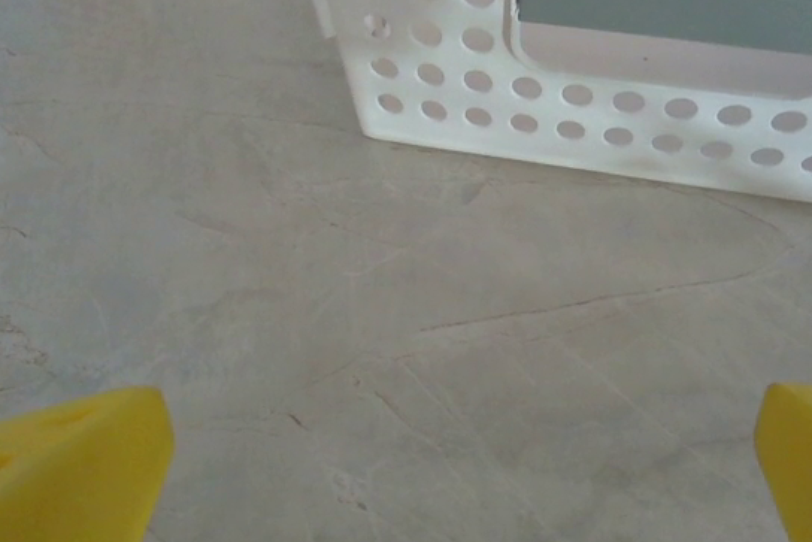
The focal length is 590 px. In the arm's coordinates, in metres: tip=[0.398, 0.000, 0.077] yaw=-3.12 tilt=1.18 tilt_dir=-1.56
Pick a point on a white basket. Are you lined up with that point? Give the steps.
White basket: at (435, 91)
Spot straight below the gripper: (459, 513)
Gap right in the image ≈ -0.007 m
Gap up in the image ≈ 0.108 m
Image right, in the arm's axes = (cos(yaw), sin(yaw)) = (cos(-3.12), sin(-3.12)) = (-1.000, -0.022)
Image up, in the arm's axes = (-sin(yaw), cos(yaw)) = (0.022, -1.000)
Move = gap right × image right + gap up × image up = -0.007 × (-1.000, -0.022) + 0.108 × (0.022, -1.000) = (0.009, -0.108) m
Goal = tip + move = (0.398, 0.000) + (0.009, -0.108) = (0.407, -0.108) m
Distance to move = √(0.009² + (-0.108)²) = 0.108 m
Lined up (within 0.02 m)? 0.108 ≥ 0.02, so no
